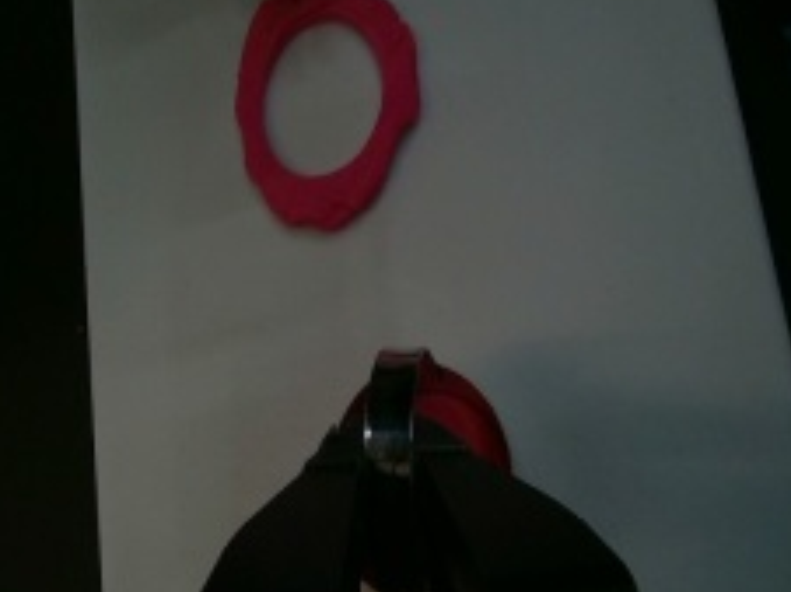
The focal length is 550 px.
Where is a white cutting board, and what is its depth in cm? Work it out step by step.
Position in the image: (568, 222)
Edge pixels: (93, 326), (775, 292)
Size in the image = √((775 - 93)² + (326 - 292)²) = 683 px
Physical size ≈ 25.1 cm
Depth = focal length × physical size / size in the image = 550 × 25.1 / 683 = 20.2 cm
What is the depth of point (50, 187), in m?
0.250
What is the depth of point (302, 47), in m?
0.221
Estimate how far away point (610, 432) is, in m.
0.177
